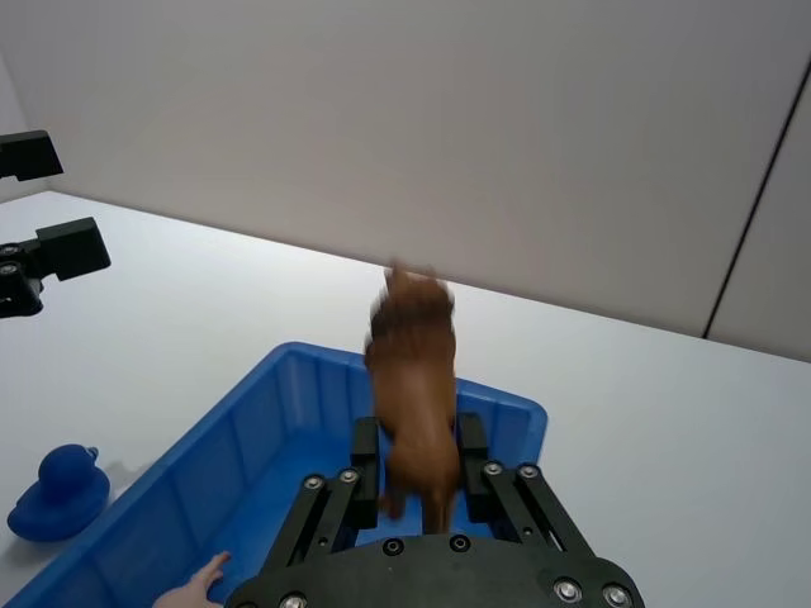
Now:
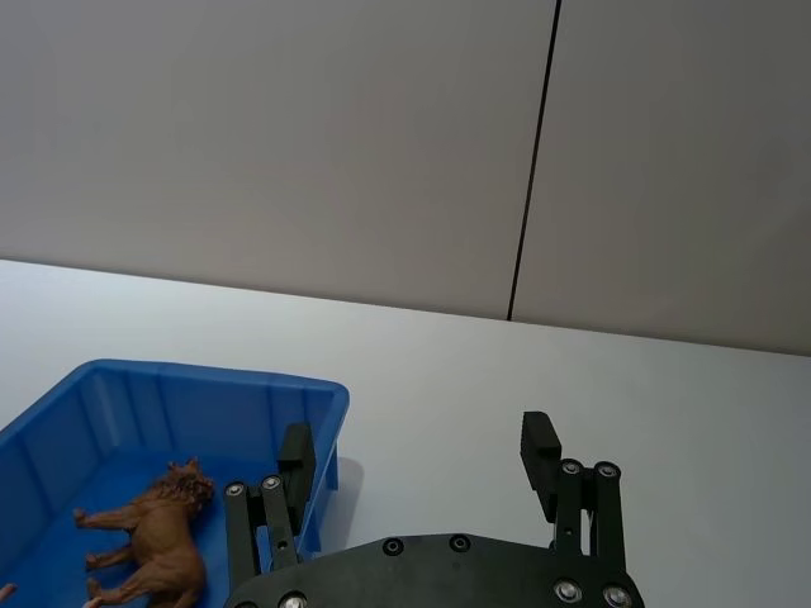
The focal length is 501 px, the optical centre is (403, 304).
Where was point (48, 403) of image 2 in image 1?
[252, 382]
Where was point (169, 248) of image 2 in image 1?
[343, 227]
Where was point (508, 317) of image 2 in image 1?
[704, 335]
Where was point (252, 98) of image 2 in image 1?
[446, 77]
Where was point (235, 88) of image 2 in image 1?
[429, 67]
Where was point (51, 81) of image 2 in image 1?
[256, 62]
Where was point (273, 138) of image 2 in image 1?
[461, 121]
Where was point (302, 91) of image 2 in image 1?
[500, 71]
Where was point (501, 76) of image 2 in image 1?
[750, 51]
